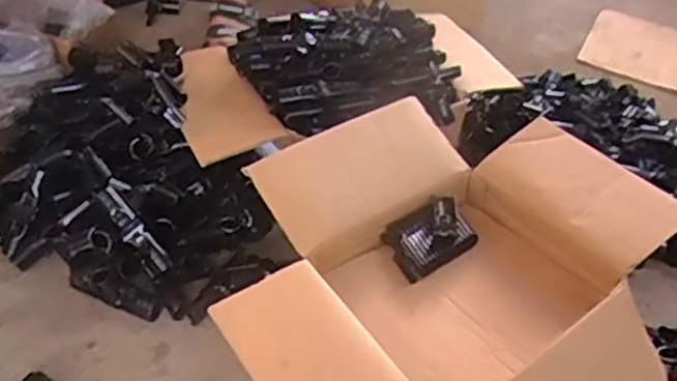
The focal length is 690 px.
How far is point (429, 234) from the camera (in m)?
0.900
